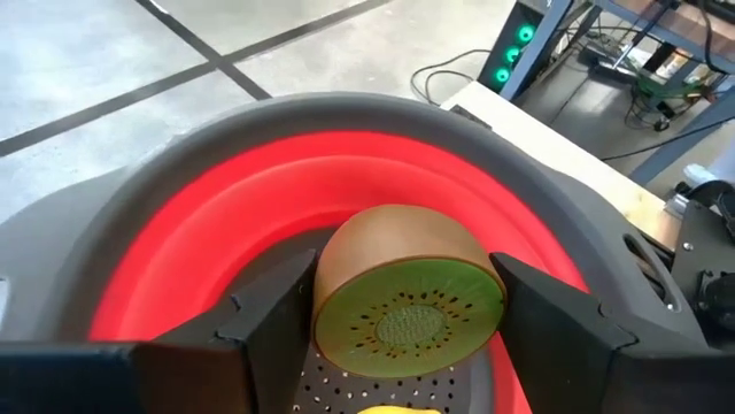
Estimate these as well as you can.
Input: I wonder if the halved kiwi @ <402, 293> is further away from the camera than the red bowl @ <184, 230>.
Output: No.
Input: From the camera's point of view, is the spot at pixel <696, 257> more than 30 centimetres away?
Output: Yes.
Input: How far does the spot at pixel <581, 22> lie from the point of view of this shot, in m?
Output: 2.199 metres.
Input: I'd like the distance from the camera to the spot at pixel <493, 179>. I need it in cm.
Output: 17.9 centimetres.
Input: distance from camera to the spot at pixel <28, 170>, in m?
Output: 1.240 metres.
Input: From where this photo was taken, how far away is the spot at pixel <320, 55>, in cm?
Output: 197.8 centimetres.
